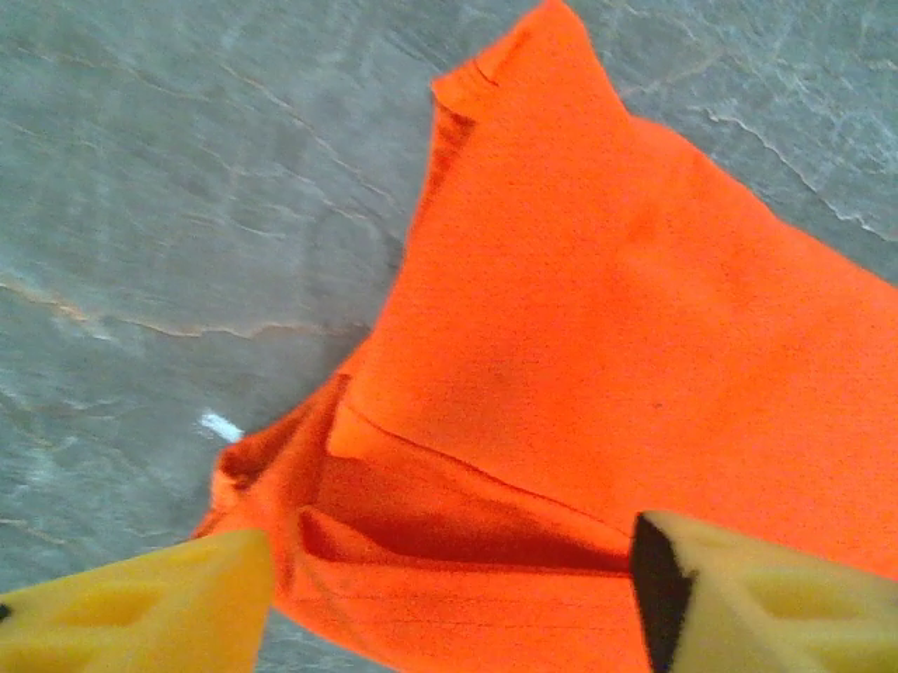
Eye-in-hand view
Taken left-right from the claw, the orange cloth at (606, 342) is located four centimetres right.
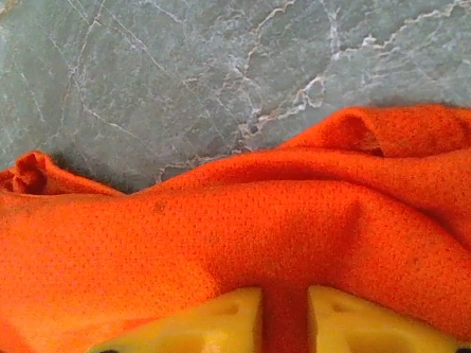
Taken left-right from the claw, the orange cloth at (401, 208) is located two centimetres right.
